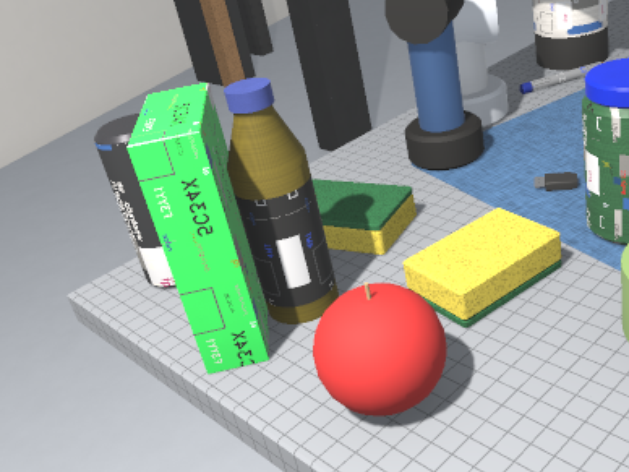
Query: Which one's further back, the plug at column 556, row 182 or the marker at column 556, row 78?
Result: the marker
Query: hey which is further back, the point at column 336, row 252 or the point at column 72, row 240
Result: the point at column 72, row 240
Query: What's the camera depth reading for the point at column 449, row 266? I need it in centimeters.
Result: ~51.4 cm
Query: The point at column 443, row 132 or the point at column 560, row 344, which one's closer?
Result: the point at column 560, row 344
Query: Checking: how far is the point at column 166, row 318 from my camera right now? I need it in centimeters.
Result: ~59.2 cm
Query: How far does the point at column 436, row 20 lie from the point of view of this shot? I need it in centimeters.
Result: ~64.0 cm
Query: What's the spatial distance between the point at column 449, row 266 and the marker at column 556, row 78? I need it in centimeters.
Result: ~42.2 cm
